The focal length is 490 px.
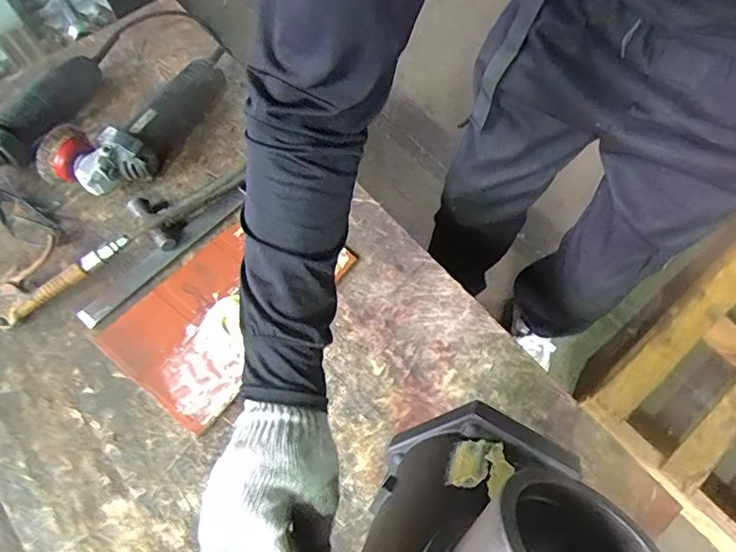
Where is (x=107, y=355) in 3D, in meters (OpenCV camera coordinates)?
(-0.323, 0.098, 0.591)

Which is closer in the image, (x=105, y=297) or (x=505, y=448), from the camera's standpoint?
(x=505, y=448)

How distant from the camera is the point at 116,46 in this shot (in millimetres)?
773

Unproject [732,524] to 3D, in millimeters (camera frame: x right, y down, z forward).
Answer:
(671, 457, 913)

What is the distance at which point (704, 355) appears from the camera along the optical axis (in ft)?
3.804

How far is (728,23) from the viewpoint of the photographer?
436mm

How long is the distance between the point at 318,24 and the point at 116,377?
19.28 inches

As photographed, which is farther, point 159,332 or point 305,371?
point 159,332

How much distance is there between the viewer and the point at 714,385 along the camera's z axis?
1.135 m

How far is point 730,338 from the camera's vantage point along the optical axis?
114.4cm

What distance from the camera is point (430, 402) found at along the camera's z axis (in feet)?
1.917

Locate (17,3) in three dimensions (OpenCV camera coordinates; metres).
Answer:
(-0.753, -0.585, 1.020)

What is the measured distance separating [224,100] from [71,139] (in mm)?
228

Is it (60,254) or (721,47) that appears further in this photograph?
(60,254)

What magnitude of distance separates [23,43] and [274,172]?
1040 millimetres

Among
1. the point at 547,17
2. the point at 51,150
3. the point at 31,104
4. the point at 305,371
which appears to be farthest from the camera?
the point at 31,104

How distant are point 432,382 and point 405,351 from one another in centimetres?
5.1

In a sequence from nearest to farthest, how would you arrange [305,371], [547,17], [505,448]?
[305,371] < [505,448] < [547,17]

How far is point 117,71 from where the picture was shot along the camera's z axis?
761 mm

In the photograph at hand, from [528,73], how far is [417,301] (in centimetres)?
31.2

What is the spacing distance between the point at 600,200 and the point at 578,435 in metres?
0.306

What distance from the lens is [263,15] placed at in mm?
321

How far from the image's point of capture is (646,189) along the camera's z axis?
0.592 metres
